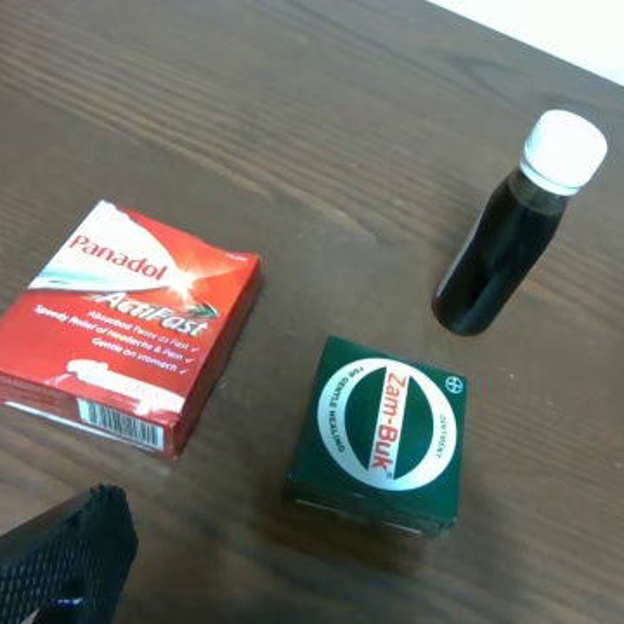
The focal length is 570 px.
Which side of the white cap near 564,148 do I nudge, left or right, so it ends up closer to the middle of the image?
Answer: right
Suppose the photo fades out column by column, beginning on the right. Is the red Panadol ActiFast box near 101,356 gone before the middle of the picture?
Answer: no
